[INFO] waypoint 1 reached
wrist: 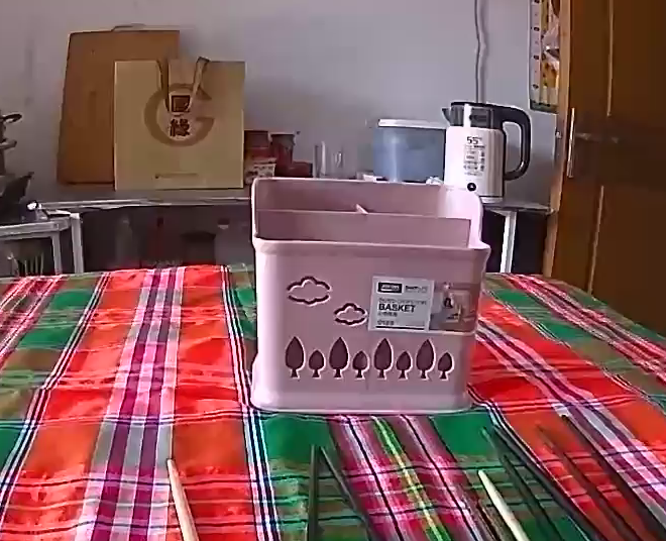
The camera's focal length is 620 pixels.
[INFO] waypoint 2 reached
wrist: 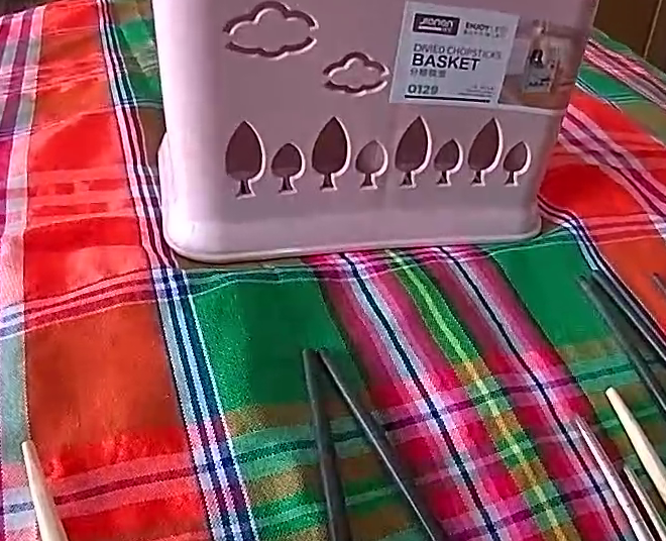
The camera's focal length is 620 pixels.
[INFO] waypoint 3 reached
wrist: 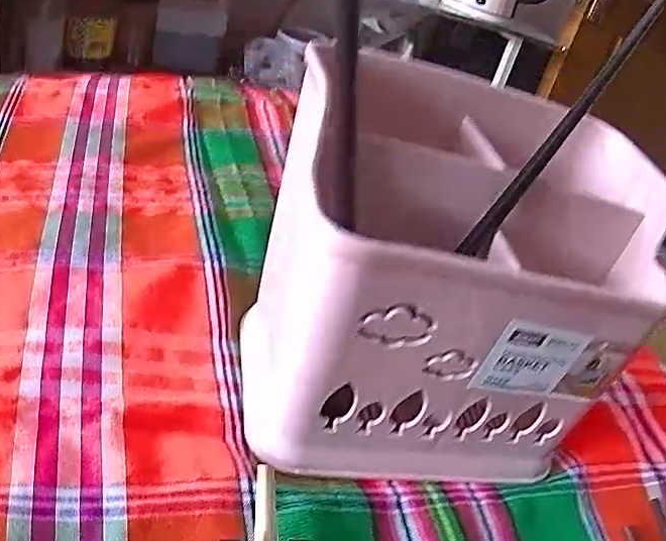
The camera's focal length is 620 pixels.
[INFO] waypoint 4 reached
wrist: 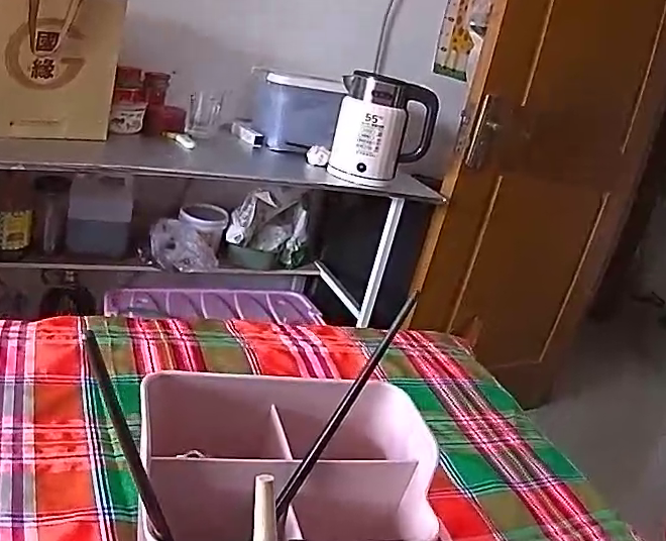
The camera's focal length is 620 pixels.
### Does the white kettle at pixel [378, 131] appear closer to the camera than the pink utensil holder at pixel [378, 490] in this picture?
No

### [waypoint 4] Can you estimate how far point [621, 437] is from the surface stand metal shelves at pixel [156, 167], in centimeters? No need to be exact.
192 cm

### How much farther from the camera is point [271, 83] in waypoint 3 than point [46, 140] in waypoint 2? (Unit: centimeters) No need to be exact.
116 cm

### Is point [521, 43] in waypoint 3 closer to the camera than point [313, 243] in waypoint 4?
Yes

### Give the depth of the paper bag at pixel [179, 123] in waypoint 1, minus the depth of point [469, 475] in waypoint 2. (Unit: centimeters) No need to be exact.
127 cm

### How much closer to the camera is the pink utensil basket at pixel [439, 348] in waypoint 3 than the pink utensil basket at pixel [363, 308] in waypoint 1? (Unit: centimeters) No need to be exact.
17 cm

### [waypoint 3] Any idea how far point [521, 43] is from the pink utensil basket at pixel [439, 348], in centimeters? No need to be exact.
118 cm

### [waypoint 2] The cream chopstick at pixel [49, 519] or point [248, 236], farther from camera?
Point [248, 236]

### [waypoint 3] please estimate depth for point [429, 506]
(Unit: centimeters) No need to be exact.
24 cm

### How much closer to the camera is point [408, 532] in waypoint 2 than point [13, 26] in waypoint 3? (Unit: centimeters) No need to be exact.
99 cm

